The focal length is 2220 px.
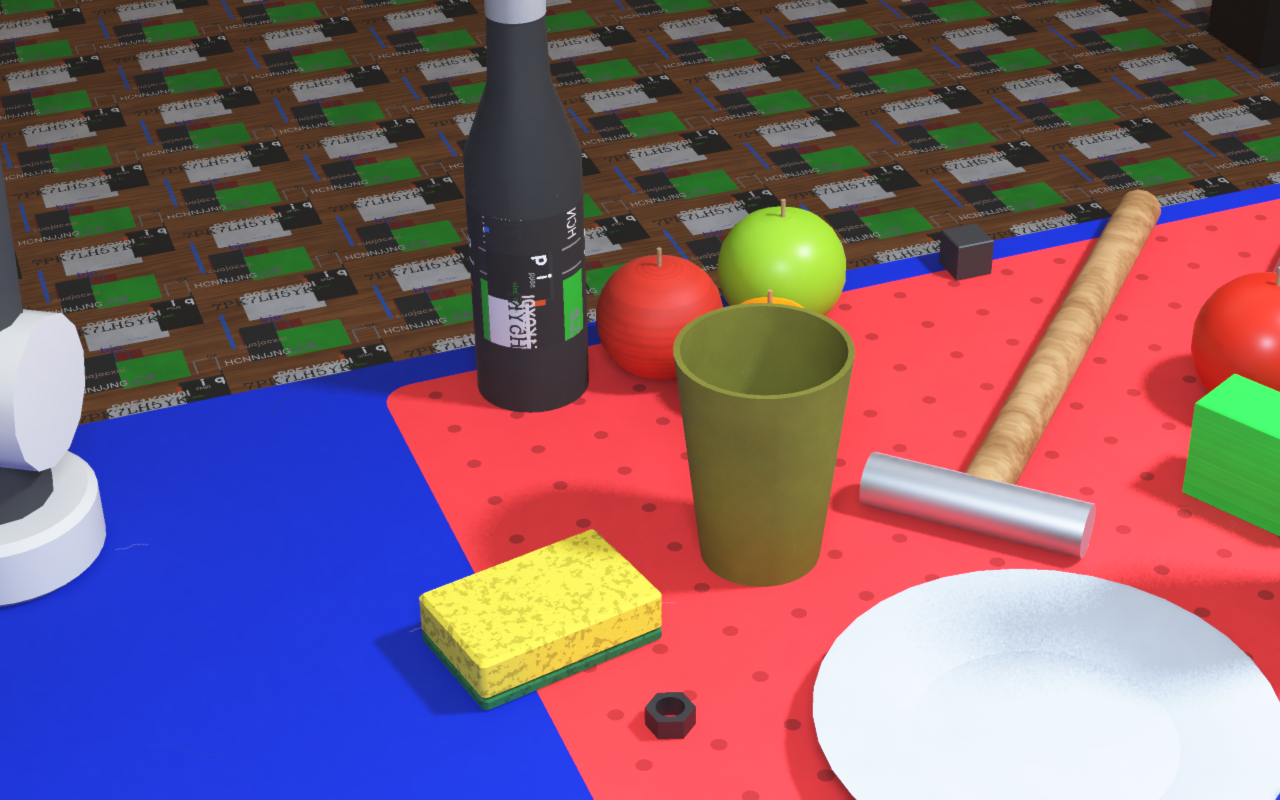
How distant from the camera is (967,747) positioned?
944 mm

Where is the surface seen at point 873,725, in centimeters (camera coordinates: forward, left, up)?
(94.7, -9.9, -13.9)

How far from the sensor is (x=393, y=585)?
105.0 cm

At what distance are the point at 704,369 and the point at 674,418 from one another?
12.8 centimetres

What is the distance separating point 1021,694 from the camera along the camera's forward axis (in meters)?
0.972

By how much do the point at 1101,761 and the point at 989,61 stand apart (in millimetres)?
2123

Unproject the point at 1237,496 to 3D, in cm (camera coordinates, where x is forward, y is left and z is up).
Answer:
(107.8, -29.0, -4.7)

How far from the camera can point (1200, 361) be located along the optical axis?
1.143 m

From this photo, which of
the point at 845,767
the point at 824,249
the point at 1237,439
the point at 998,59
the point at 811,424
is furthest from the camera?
the point at 998,59

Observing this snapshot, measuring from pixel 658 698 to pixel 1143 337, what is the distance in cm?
41.0

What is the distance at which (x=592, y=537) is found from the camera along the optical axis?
1034 mm

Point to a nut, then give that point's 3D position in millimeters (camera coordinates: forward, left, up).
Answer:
(670, 707), at (968, -13, -134)

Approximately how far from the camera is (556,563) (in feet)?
3.339

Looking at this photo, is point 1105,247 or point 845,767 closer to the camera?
point 845,767

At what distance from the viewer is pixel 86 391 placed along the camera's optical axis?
2309 mm

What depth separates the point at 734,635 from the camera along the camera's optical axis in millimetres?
1015

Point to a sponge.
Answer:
(540, 618)

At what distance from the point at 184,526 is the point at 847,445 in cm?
33.6

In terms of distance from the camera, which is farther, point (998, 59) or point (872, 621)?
point (998, 59)
